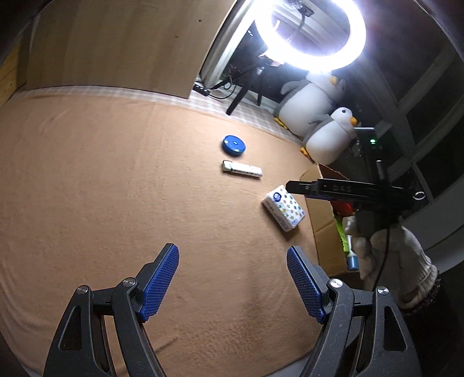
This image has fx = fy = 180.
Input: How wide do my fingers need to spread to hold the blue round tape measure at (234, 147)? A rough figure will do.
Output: Approx. 5cm
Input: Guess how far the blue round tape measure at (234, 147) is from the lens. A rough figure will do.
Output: Approx. 35cm
